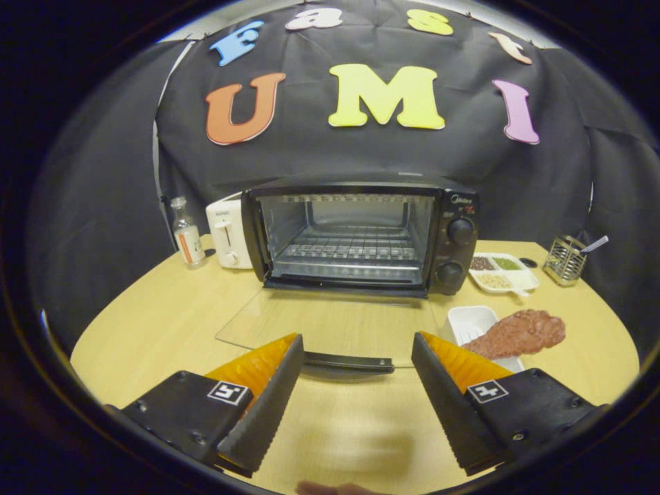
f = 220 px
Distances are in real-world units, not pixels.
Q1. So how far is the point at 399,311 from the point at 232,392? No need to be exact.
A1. 294 mm

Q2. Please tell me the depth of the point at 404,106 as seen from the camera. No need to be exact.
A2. 503 mm

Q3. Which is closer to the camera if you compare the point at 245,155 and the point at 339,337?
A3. the point at 339,337

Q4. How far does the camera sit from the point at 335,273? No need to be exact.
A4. 375 mm

